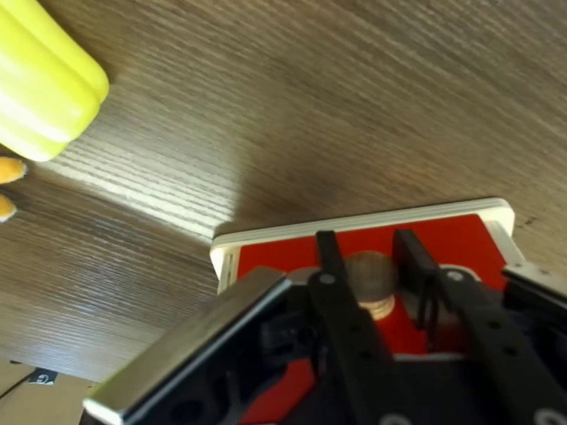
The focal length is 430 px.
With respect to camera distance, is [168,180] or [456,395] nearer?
[456,395]

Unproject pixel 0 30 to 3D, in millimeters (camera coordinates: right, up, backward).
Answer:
(-86, 56, -136)

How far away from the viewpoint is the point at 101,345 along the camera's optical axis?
0.964ft

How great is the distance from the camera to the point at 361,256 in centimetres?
16.9

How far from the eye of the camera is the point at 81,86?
154 millimetres

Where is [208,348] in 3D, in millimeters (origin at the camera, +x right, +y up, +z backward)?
(-16, -30, -96)

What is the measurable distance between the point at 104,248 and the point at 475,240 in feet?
0.619

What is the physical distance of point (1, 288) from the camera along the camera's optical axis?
0.259 m

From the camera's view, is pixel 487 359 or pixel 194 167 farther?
pixel 194 167

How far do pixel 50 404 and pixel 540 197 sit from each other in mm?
1344

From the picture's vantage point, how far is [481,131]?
7.43 inches

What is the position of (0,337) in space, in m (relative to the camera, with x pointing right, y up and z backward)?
(-0.185, -0.082, -0.290)

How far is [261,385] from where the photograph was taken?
11.4 centimetres

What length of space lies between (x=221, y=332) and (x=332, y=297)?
0.030 meters

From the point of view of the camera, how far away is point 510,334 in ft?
0.304

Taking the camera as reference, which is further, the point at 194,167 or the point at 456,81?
the point at 194,167

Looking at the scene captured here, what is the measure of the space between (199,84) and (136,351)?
0.656 ft

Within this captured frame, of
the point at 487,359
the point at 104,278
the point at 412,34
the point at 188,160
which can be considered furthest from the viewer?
the point at 104,278

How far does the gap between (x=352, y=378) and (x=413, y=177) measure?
0.143 metres

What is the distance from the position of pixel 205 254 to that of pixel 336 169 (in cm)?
8.8

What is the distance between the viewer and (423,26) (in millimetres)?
163

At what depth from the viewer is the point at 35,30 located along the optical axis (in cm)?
14.5

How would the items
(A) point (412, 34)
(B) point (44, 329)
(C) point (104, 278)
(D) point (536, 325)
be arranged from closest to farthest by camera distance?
1. (D) point (536, 325)
2. (A) point (412, 34)
3. (C) point (104, 278)
4. (B) point (44, 329)
